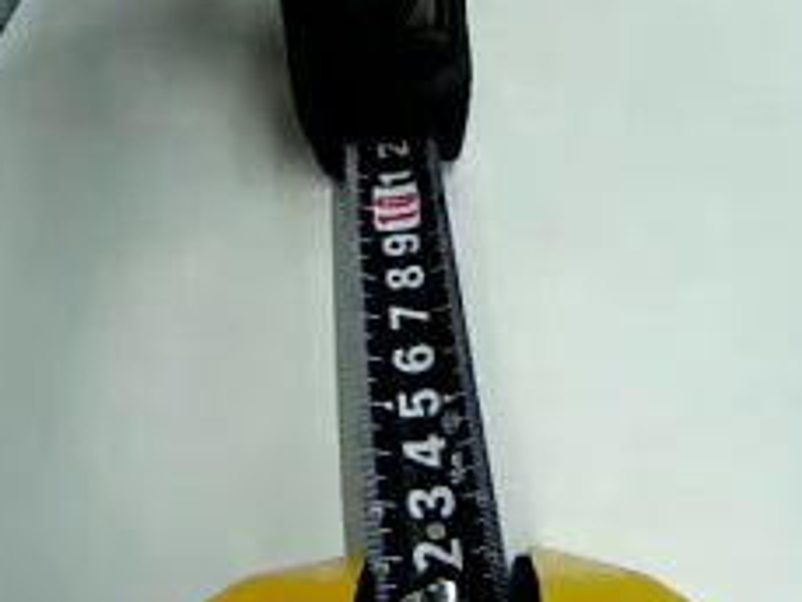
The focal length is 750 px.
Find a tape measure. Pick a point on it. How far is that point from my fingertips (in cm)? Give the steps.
Where the fingertips would meet: pixel (447, 552), depth ~ 12.5 cm
Tape measure: pixel (439, 561), depth ~ 11.7 cm
Ahead = object depth - fingertip depth = 11.7 - 12.5 = -0.8 cm
Right of the fingertips ~ -0.2 cm
Down from the fingertips ~ -0.2 cm
Straight-line distance = sqrt(ahead**2 + right**2 + down**2) = sqrt((-0.8)**2 + (-0.2)**2 + (-0.2)**2) = 0.8 cm
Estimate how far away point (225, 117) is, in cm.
21.1
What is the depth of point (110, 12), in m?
0.259
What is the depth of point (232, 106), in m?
0.214
